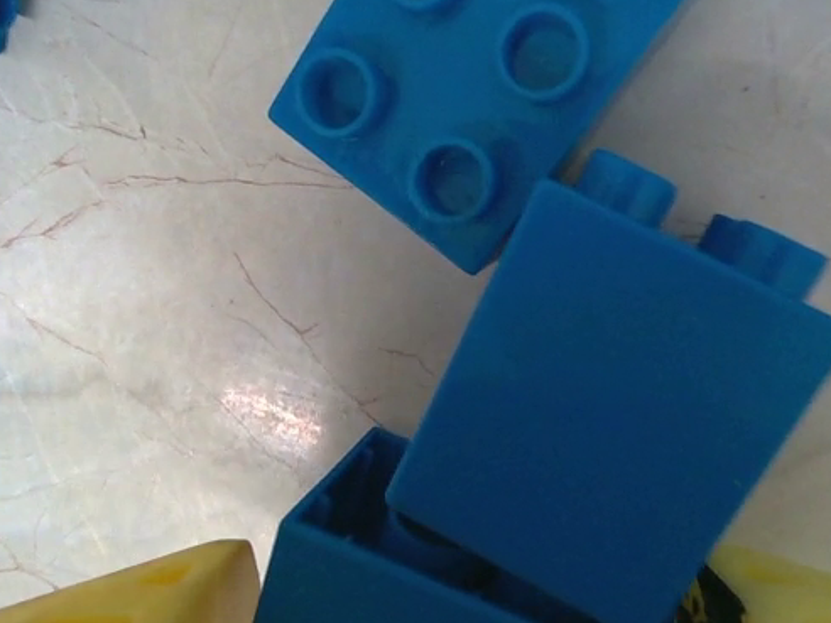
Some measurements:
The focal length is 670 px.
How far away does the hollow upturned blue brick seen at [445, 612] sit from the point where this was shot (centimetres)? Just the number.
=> 7.3
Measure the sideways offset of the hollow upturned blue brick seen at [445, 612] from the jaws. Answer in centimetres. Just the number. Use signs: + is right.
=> -0.2
